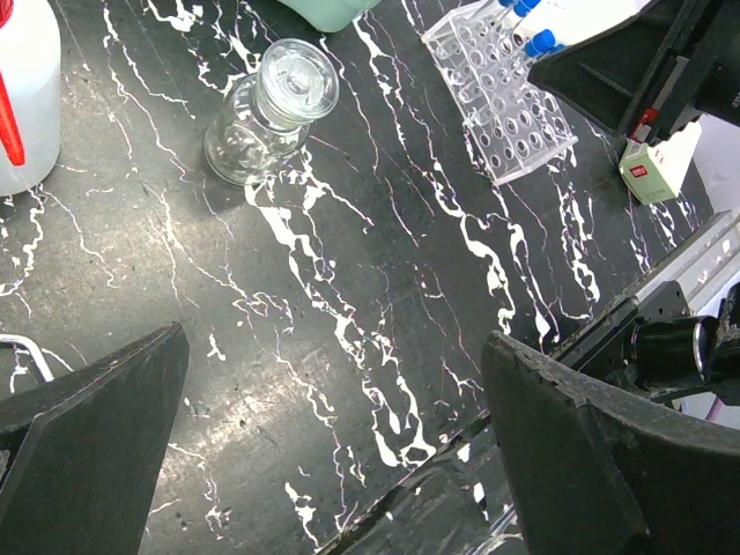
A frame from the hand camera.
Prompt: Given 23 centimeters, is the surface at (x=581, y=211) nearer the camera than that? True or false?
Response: False

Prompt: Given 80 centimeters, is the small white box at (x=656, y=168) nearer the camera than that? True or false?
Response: True

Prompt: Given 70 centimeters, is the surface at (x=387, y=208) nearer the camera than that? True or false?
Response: True

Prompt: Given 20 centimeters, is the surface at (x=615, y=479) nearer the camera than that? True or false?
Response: True

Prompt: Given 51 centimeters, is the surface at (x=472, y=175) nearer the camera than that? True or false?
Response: True

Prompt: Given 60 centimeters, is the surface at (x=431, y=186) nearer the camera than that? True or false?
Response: True

